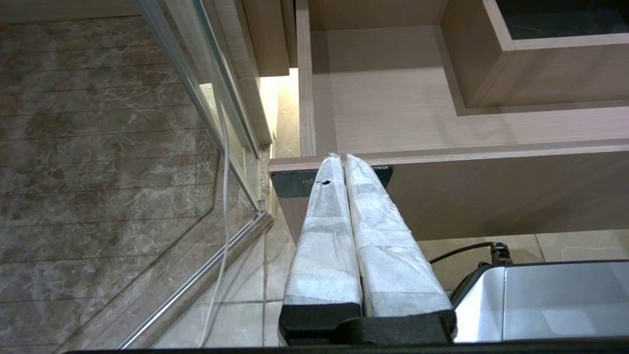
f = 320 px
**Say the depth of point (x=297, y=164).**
Maybe 24.2cm.

